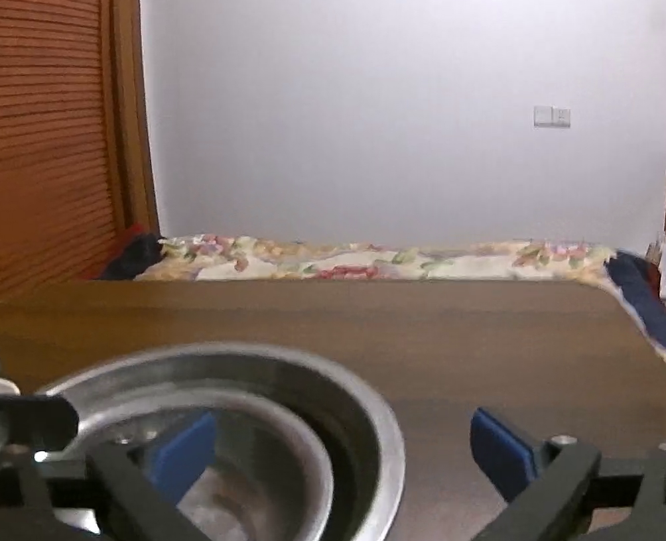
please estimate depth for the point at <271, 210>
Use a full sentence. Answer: In this image, the depth of the point at <271, 210> is roughly 2.43 meters.
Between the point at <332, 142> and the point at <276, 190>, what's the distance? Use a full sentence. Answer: Measured point to point, the point at <332, 142> and the point at <276, 190> are 0.37 meters apart.
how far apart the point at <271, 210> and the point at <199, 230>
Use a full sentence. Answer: The point at <271, 210> and the point at <199, 230> are 0.43 meters apart.
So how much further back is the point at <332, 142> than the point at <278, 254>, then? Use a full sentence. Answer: Behind the point at <278, 254>, at a greater camera distance, sits the point at <332, 142>, by 0.67 meters.
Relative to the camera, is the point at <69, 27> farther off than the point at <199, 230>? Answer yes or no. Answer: no
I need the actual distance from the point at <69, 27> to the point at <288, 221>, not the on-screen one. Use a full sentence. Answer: The point at <288, 221> lies at a distance from the point at <69, 27> of about 1.47 meters.
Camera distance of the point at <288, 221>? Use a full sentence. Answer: The estimated depth of the point at <288, 221> from the camera is 2.43 meters.
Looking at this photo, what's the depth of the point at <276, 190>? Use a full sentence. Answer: The point at <276, 190> lies at roughly 2.39 meters from the camera.
